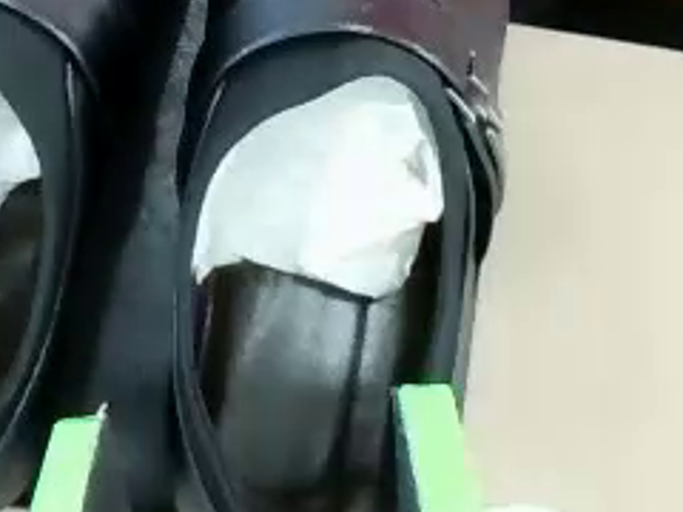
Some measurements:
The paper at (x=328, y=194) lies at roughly 21 cm from the camera.
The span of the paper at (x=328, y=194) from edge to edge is 5 cm.
